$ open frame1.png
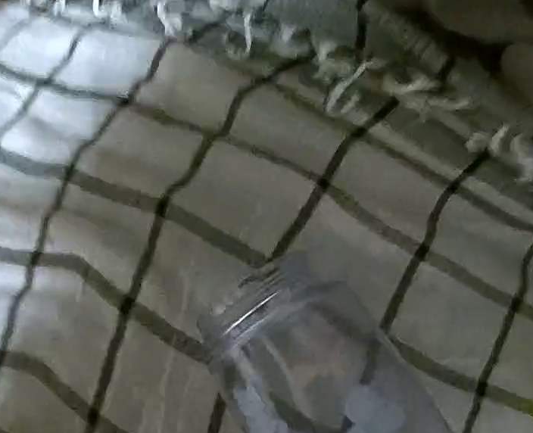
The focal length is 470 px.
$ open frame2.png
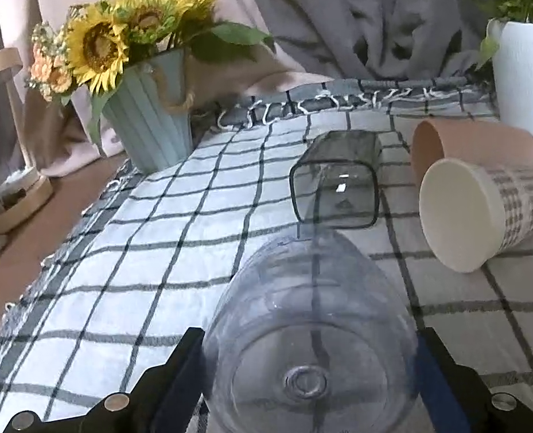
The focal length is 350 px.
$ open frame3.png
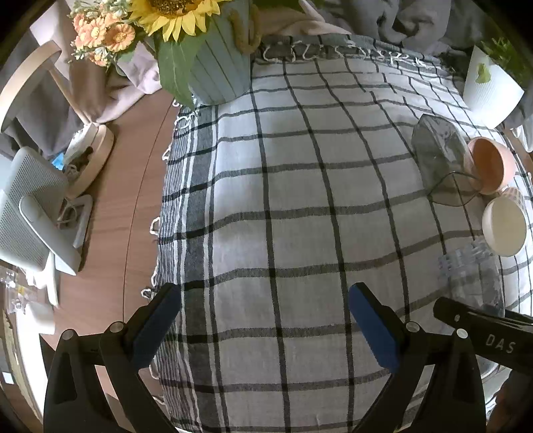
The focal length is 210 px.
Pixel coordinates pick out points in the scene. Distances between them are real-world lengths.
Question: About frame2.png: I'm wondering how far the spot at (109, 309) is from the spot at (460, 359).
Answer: approx 24.8 centimeters

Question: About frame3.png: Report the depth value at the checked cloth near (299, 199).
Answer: It's 19.2 centimeters away.

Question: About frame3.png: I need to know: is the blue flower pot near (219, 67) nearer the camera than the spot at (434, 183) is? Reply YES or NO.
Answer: NO

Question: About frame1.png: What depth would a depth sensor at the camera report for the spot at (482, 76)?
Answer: The spot at (482, 76) sits about 26.2 centimeters away.

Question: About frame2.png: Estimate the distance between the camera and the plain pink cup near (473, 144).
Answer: That's 23.0 centimeters.

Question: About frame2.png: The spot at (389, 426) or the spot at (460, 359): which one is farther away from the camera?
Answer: My answer is the spot at (460, 359).

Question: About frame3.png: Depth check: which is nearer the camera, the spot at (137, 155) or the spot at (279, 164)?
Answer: the spot at (279, 164)

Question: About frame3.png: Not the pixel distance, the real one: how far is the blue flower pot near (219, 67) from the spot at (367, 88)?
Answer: They're about 22.5 centimeters apart.

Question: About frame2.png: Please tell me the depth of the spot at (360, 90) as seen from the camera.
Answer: Roughly 54.7 centimeters from the viewpoint.

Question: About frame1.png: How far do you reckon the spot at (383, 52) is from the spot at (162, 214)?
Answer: They're about 15.8 centimeters apart.

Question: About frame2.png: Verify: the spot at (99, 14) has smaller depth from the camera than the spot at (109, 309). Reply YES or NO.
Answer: NO

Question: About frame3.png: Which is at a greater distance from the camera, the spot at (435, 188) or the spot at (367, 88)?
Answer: I'd go with the spot at (367, 88).

